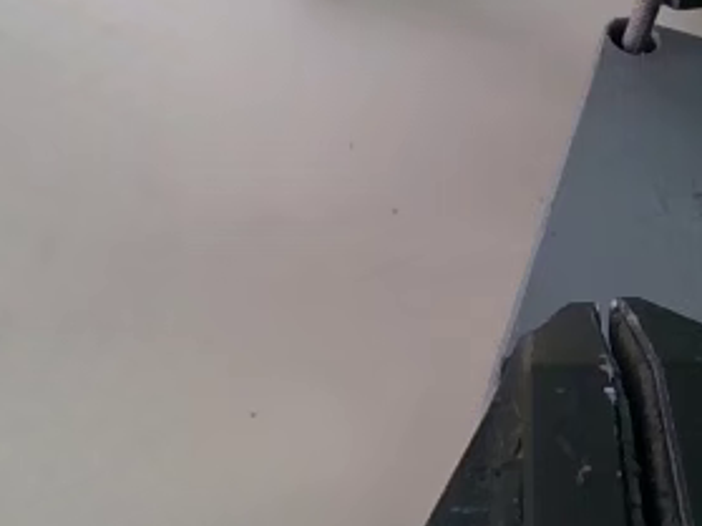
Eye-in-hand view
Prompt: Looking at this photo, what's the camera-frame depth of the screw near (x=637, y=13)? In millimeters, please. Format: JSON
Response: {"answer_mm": 137}

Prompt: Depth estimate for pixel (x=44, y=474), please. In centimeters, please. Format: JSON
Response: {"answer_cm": 17.3}

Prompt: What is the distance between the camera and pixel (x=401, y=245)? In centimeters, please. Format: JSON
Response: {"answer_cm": 20.0}

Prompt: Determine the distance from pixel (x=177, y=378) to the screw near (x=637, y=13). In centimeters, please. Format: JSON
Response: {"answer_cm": 10.1}

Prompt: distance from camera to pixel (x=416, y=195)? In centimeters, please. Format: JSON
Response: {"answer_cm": 20.8}

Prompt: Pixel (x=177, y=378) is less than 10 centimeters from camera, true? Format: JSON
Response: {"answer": false}

